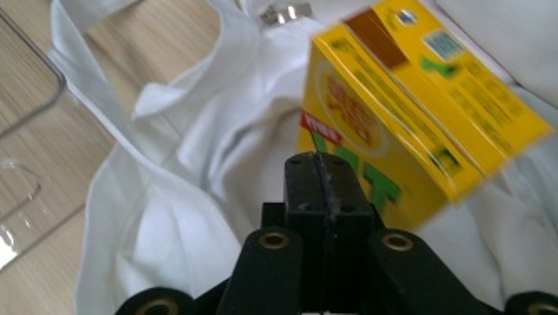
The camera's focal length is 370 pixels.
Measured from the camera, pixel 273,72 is 21 cm away.
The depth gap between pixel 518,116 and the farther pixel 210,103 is 9 cm.
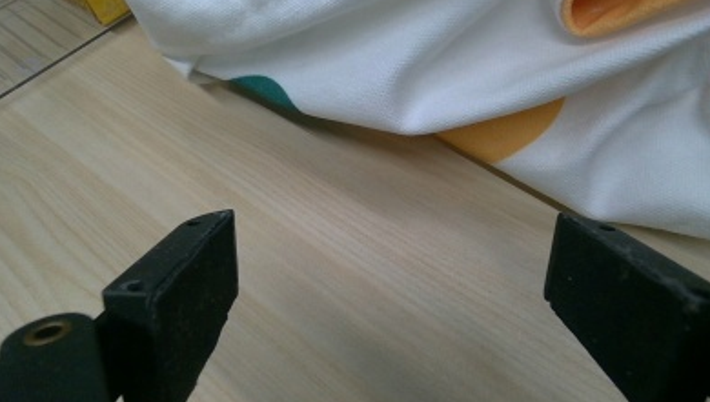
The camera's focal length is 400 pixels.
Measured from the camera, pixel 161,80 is 20 cm away.
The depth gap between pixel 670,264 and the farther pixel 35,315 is 7 cm.
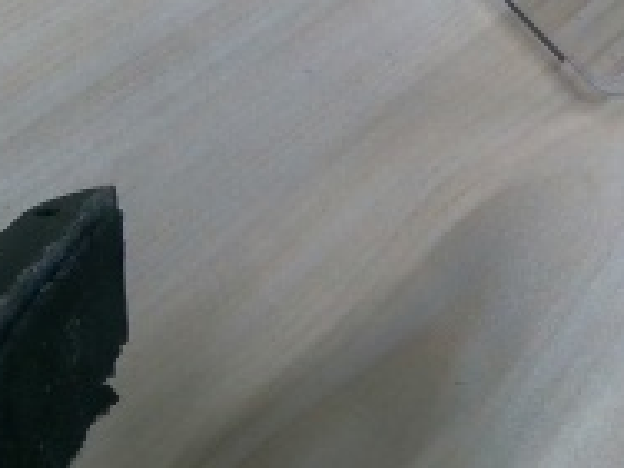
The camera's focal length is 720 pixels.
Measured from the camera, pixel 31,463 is 7 cm away.
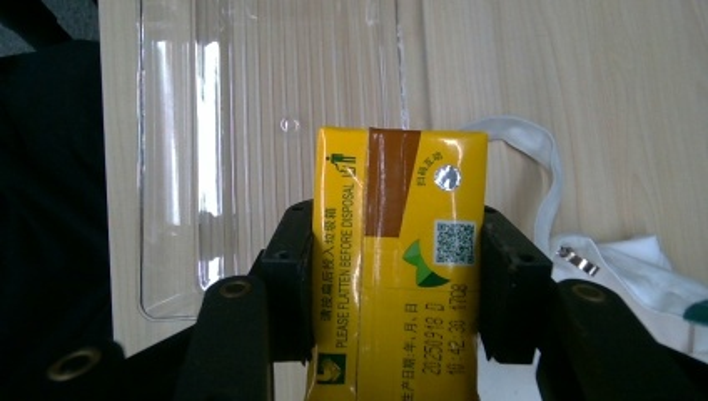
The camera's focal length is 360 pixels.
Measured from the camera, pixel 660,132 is 30 cm away.
